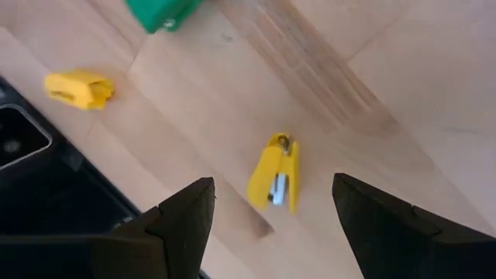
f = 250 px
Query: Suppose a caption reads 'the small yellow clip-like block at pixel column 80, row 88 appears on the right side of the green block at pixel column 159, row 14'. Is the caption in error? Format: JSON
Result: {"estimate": "yes"}
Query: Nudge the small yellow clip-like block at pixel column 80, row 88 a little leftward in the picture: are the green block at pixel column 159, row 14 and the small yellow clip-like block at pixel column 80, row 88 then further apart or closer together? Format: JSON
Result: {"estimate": "further apart"}
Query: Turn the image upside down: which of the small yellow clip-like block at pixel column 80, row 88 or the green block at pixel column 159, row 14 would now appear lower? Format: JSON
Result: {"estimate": "the green block"}
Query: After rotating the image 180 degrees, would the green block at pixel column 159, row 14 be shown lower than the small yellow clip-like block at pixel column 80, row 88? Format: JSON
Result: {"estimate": "yes"}
